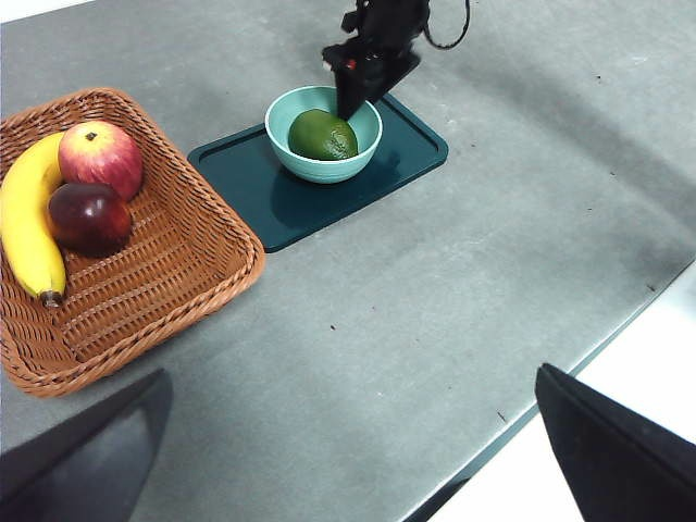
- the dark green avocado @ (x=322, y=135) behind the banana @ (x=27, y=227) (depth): 0.091 m.
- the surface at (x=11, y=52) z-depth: 0.629 m.
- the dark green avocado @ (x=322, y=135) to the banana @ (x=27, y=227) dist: 0.274 m.
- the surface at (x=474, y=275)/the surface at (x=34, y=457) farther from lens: The surface at (x=474, y=275).
